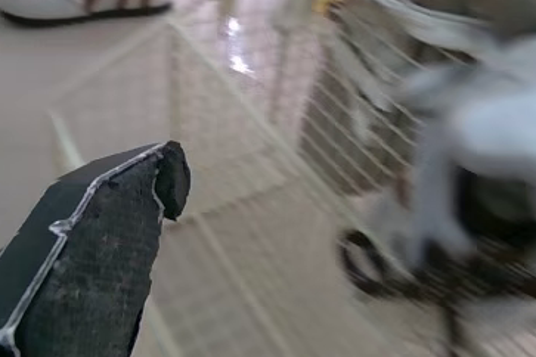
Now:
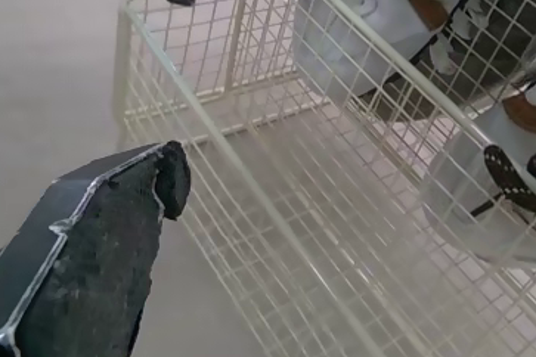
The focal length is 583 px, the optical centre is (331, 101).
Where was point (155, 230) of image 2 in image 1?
on the gripper
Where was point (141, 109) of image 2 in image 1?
hidden
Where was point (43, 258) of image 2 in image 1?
on the gripper
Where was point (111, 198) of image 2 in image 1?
on the gripper
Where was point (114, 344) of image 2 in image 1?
on the gripper
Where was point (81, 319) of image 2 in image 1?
on the gripper
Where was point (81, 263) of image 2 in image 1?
on the gripper
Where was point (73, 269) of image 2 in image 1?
on the gripper
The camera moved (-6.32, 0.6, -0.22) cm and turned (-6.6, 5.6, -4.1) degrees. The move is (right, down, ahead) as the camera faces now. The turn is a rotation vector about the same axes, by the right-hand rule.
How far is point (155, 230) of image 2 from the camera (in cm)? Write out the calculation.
Match in image 1: it moves with the camera, so can't triangulate
Depth ~ 9.5 cm
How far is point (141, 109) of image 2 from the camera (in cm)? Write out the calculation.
Match in image 1: hidden, so can't triangulate
Depth ~ 34.7 cm
